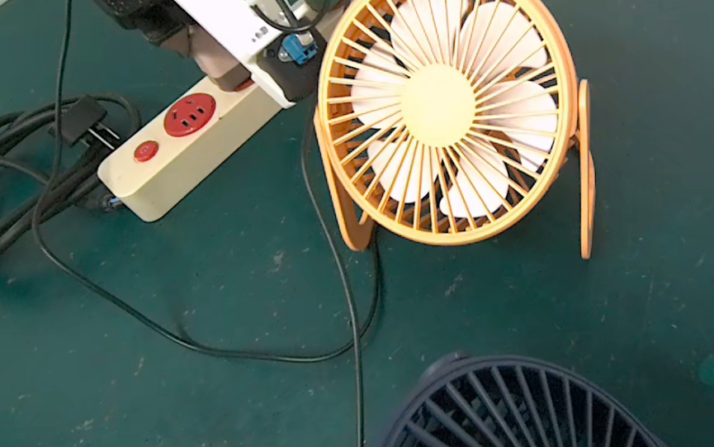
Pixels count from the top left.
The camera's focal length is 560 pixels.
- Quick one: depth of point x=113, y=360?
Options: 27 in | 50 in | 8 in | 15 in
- 15 in
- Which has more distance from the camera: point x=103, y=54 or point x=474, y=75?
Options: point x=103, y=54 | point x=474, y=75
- point x=103, y=54
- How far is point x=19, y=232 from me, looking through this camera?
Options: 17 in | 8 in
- 17 in
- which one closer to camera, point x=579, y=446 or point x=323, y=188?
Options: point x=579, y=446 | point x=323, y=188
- point x=579, y=446
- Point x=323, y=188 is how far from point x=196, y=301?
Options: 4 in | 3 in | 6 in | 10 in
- 4 in
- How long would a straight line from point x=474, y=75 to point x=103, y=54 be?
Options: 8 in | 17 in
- 17 in
